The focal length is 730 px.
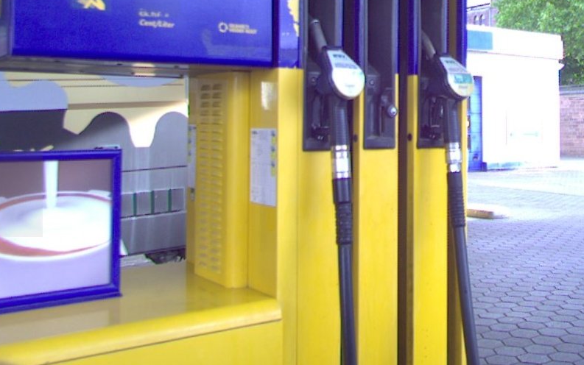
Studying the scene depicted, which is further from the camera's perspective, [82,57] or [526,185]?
[526,185]

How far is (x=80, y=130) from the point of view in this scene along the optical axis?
5280mm

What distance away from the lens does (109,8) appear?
1257mm

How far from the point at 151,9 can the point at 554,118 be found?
81.7 feet

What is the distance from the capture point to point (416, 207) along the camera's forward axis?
1060cm

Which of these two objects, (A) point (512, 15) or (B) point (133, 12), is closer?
(B) point (133, 12)

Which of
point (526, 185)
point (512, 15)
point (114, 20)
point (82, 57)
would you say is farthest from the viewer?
point (512, 15)

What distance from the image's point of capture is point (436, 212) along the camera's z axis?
35.5ft

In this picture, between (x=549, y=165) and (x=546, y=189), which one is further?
(x=549, y=165)

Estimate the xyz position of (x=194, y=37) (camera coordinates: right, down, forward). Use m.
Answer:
(-0.20, -0.29, 1.54)

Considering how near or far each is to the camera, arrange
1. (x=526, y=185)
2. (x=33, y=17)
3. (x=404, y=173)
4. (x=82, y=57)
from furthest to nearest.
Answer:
(x=526, y=185), (x=404, y=173), (x=82, y=57), (x=33, y=17)

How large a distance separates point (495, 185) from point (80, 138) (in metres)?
14.0

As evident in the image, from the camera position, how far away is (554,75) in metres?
24.2

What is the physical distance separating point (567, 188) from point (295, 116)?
867 centimetres

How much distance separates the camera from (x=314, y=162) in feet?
69.3

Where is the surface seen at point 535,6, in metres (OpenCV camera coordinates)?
(12.97, -8.99, 36.98)

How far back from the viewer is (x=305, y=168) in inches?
823

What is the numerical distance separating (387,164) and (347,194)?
195 inches

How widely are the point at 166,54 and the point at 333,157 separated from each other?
19.0 meters

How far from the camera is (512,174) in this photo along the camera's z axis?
2140cm

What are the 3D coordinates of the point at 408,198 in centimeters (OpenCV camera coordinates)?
(169, 23, 1052)

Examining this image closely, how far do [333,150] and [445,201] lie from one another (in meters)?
9.64

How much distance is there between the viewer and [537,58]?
77.9ft
